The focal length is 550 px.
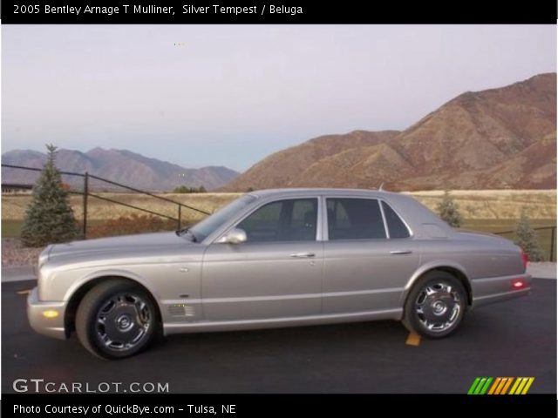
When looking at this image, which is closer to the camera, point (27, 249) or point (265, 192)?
point (265, 192)

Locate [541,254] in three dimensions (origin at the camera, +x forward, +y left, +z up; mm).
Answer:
(19047, -9095, -1584)

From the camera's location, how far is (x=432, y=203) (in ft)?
136

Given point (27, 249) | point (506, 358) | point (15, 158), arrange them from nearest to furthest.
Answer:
1. point (506, 358)
2. point (27, 249)
3. point (15, 158)

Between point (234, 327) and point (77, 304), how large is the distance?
1.47m

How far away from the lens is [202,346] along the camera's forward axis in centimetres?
551

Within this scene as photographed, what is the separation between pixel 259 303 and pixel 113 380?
1456 millimetres

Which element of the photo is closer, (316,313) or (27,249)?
(316,313)

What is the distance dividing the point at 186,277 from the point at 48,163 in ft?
27.3

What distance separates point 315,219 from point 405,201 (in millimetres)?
1094

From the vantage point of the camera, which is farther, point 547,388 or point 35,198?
point 35,198

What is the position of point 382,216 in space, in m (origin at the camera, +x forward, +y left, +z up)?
(5.83, -1.09, -0.08)

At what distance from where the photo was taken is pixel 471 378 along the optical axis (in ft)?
15.7

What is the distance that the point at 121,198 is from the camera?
97.1ft

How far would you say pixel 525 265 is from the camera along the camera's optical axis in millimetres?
6309

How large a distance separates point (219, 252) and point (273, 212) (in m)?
0.75

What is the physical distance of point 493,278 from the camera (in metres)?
5.99

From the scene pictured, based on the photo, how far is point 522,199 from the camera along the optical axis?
48125 millimetres

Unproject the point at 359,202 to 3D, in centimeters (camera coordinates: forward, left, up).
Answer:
(582, -85, 7)

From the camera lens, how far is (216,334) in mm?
5887

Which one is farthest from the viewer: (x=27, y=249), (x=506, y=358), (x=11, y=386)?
(x=27, y=249)

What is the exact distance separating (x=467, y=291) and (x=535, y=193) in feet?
175

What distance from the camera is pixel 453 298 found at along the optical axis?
586cm
